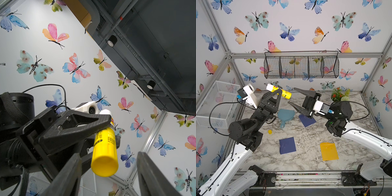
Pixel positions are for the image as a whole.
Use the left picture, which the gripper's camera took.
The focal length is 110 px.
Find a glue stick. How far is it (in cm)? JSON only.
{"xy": [105, 153], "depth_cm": 9.1}
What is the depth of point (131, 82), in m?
0.775
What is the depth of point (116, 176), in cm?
70.8
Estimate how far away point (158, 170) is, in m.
0.073
